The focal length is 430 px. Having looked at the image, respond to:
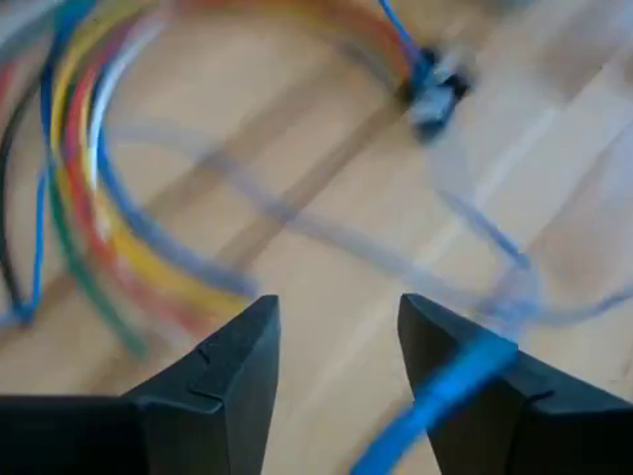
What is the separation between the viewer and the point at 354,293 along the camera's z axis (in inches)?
9.12

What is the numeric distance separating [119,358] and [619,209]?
31.3 centimetres

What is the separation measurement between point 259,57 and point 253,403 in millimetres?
232

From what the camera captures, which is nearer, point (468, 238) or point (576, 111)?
point (468, 238)

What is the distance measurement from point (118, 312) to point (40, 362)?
1.56 inches

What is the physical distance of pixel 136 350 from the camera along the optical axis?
196mm

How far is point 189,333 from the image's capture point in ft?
0.671

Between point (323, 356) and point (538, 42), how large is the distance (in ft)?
0.883

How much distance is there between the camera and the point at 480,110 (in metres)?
0.285

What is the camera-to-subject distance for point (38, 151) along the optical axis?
207 millimetres

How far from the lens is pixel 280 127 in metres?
0.250

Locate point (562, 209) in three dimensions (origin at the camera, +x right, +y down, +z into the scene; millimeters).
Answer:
(155, -18, 278)

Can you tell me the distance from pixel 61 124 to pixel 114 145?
0.027m

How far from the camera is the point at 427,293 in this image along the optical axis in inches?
9.50

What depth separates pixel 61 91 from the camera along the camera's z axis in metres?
0.217

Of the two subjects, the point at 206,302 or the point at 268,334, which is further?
the point at 206,302

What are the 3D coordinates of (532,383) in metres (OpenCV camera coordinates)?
(0.031, 0.021, 0.062)

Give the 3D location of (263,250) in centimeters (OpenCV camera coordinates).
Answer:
(-2.9, 0.7, 22.6)

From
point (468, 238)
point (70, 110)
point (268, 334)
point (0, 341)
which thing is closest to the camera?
point (268, 334)

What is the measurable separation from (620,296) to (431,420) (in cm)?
24.7

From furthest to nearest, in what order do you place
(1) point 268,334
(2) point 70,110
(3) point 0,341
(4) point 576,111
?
(4) point 576,111 → (2) point 70,110 → (3) point 0,341 → (1) point 268,334

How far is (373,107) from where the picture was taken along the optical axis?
26.8cm

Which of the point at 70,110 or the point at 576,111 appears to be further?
the point at 576,111
